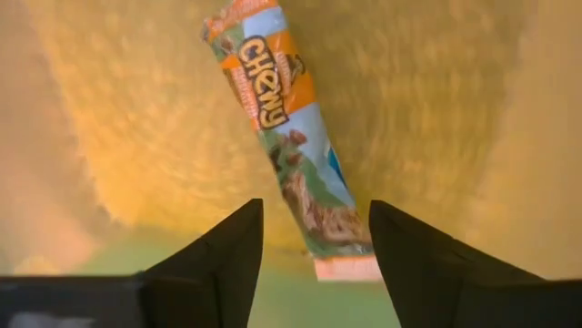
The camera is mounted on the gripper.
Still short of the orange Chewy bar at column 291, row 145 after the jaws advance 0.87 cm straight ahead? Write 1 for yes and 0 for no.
1

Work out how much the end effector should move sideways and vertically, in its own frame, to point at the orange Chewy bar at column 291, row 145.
Left by 1 cm; up by 2 cm

